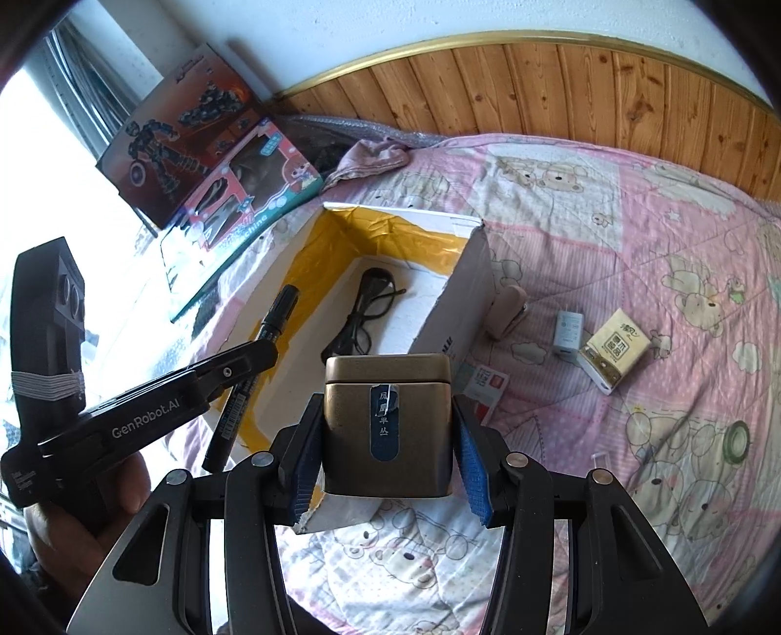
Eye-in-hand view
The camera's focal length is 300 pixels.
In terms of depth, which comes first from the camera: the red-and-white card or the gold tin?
The closer one is the gold tin.
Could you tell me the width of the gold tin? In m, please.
About 0.044 meters, judging by the image.
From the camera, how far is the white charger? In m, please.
Roughly 0.274 meters.
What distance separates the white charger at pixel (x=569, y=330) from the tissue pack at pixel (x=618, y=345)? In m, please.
0.058 meters or so.
